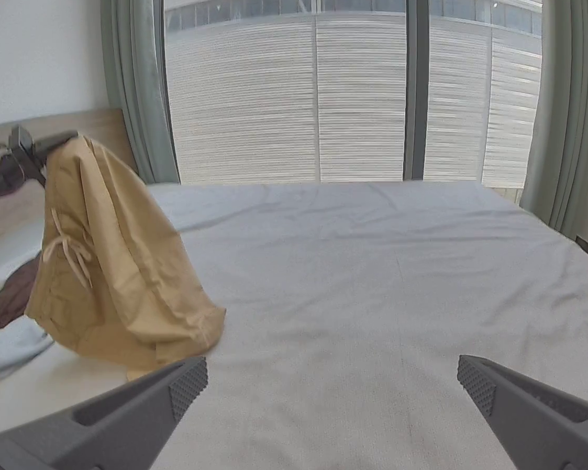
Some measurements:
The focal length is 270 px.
(1) Estimate depth: pixel (x=217, y=69). [millimeters]
Solution: Looks like 1366 millimeters.
(2) Estimate depth: pixel (x=426, y=363). [millimeters]
Solution: Looks like 348 millimeters.
(3) Estimate depth: pixel (x=326, y=429). [millimeters]
Solution: Looks like 288 millimeters.
(4) Estimate depth: pixel (x=256, y=170). [millimeters]
Solution: Looks like 1573 millimeters.
(5) Estimate depth: pixel (x=325, y=271). [millimeters]
Solution: Looks like 612 millimeters.
(6) Estimate depth: pixel (x=217, y=58). [millimeters]
Solution: Looks like 1339 millimeters.
(7) Please tell me the depth of pixel (x=387, y=282) as seen from the camera. [millimeters]
Solution: The camera is 550 millimeters from pixel (x=387, y=282).
(8) How far is it from pixel (x=387, y=282) over to pixel (x=426, y=363) in millimeters?
Solution: 221 millimeters or so.
